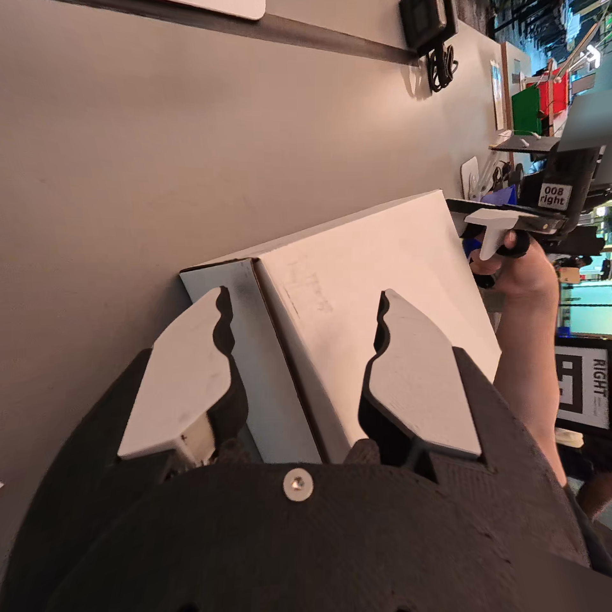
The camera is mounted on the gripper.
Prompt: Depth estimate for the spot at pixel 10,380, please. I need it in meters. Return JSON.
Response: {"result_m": 0.140}

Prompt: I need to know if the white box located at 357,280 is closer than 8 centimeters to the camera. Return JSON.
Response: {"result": false}

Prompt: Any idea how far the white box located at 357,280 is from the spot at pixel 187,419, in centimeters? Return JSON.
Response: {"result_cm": 13.6}

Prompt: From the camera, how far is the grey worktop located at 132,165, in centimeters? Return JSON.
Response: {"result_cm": 18.1}

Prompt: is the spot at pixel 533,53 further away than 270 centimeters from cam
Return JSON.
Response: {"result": true}

